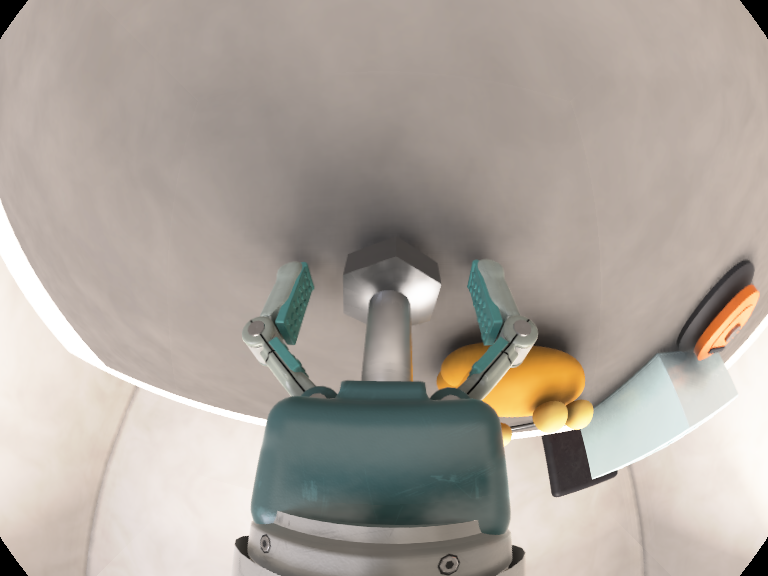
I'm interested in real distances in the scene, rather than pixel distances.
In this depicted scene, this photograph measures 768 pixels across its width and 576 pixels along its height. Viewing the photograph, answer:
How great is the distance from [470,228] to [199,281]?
15.3cm

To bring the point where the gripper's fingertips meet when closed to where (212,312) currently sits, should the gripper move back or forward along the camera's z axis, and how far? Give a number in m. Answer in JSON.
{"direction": "forward", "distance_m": 0.040}

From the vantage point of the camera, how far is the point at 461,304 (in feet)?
0.475

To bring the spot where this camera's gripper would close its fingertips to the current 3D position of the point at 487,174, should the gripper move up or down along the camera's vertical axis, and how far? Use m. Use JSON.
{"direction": "up", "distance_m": 0.037}

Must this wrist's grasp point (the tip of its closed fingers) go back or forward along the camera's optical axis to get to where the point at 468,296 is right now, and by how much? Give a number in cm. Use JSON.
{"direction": "forward", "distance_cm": 2.1}

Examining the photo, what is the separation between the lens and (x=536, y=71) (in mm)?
65

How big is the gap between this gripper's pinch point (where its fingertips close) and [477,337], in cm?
8.1

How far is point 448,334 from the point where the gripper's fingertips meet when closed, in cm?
6.6

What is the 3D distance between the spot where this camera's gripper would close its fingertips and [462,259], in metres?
0.035

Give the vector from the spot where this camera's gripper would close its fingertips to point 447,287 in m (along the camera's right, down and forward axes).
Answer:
(0.030, 0.007, 0.017)

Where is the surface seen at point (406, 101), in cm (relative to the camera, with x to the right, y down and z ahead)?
(0.8, -6.4, 7.9)

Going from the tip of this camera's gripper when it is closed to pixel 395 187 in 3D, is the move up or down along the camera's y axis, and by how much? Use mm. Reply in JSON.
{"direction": "up", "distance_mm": 32}

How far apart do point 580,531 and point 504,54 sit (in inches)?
96.26

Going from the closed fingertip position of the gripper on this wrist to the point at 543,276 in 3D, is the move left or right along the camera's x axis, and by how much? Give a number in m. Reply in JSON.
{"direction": "right", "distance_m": 0.082}

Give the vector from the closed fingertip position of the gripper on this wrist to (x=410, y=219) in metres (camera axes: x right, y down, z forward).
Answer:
(0.009, -0.022, -0.008)

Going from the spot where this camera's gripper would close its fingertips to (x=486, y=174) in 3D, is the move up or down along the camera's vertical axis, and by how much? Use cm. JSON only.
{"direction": "up", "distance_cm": 3.7}

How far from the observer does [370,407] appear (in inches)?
2.28

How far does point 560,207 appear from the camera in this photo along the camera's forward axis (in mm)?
102

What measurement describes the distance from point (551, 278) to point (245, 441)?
6.457 ft

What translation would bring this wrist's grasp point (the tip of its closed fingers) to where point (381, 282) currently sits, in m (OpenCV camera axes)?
(-0.003, 0.005, -0.022)
